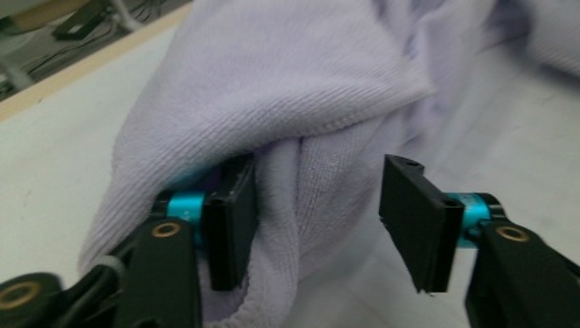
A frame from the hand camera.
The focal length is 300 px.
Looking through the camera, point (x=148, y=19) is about 172.3 centimetres away.
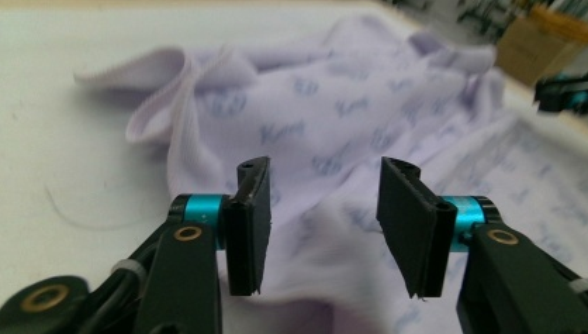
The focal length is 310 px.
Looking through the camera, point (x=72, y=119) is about 17.8 centimetres away.
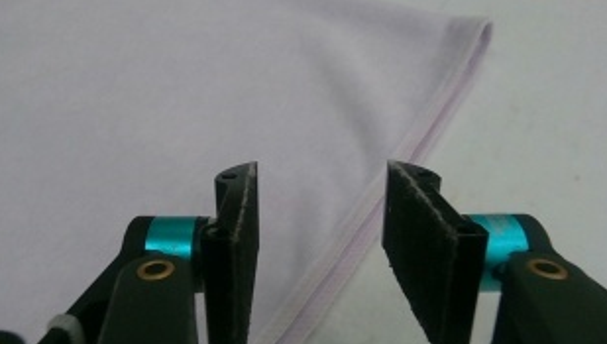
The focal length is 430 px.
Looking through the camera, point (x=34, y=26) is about 28.2 centimetres away.
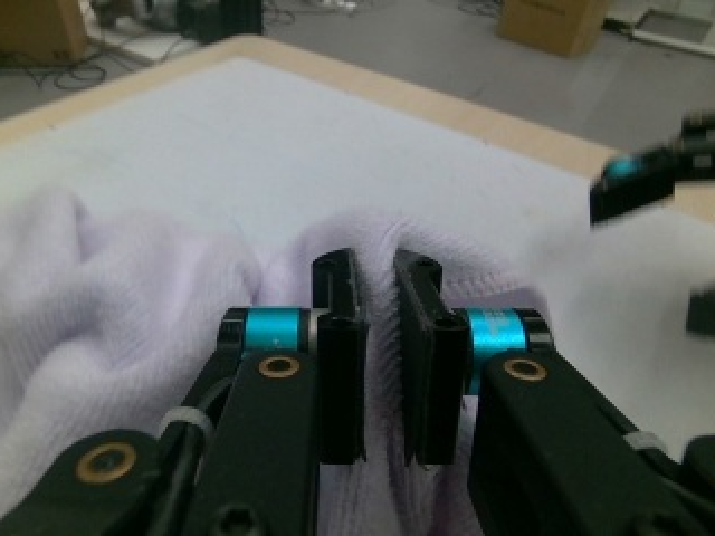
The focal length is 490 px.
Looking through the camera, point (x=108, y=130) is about 33.7 centimetres away.
